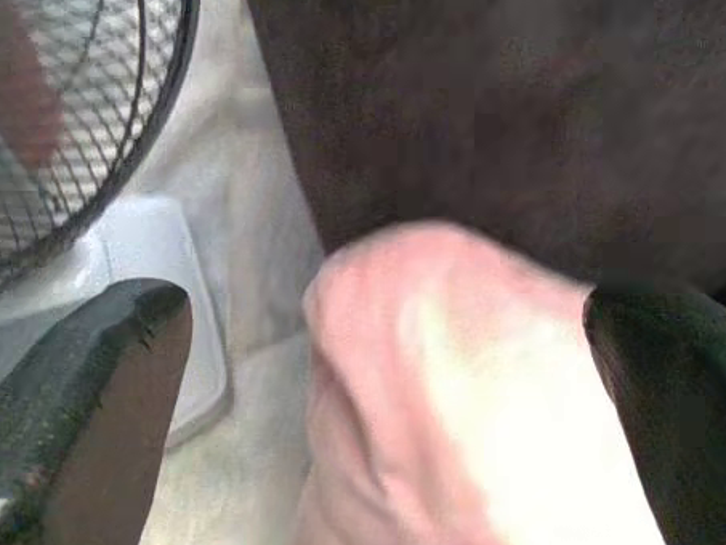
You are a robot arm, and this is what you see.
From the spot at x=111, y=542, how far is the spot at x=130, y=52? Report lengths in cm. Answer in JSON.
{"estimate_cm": 23.4}
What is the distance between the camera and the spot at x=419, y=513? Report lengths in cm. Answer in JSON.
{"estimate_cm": 22.5}
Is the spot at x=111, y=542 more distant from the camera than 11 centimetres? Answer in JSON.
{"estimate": false}
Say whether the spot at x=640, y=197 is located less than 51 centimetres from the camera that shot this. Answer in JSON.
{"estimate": true}
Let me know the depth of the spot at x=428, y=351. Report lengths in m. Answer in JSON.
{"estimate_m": 0.227}
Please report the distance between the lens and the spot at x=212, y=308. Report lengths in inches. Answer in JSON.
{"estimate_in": 22.1}
